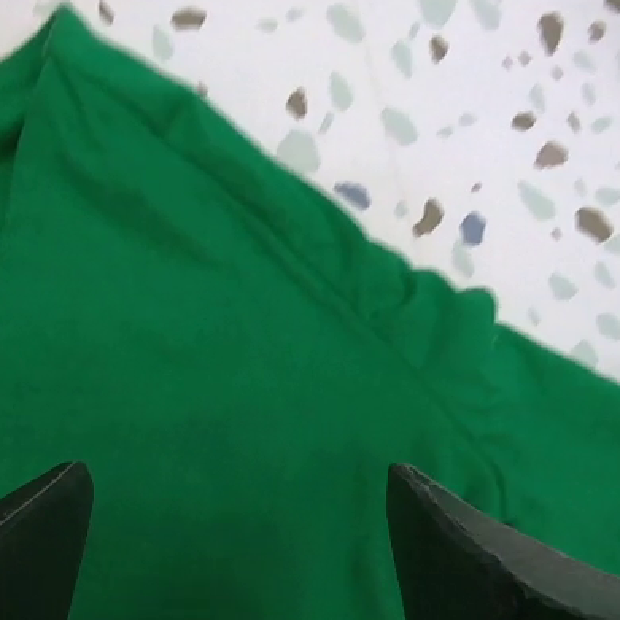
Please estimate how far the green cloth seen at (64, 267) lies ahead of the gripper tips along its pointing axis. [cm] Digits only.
8.0

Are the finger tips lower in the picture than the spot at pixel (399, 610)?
No.

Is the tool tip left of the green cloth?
No.

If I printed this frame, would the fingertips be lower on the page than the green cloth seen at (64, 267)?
Yes.

